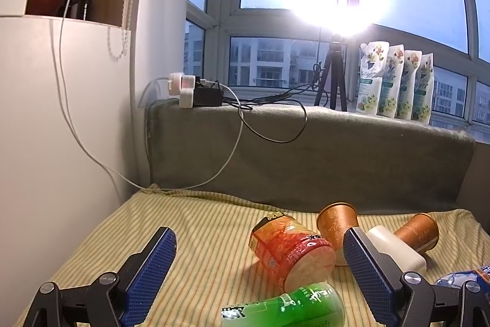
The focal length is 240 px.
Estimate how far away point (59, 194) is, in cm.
30.0
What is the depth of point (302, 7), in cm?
103.1
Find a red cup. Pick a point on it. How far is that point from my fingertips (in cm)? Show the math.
Where the fingertips would meet: at (259, 226), depth ≈ 13.1 cm
Red cup: at (291, 258), depth ≈ 24.4 cm
Ahead = object depth − fingertip depth = 24.4 − 13.1 = 11.3 cm
Right of the fingertips ≈ 3.5 cm
Down from the fingertips ≈ 6.7 cm
Total distance = √(ahead² + right² + down²) = √(11.3² + 3.5² + 6.7²) = 13.6 cm
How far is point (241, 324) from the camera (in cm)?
17.4
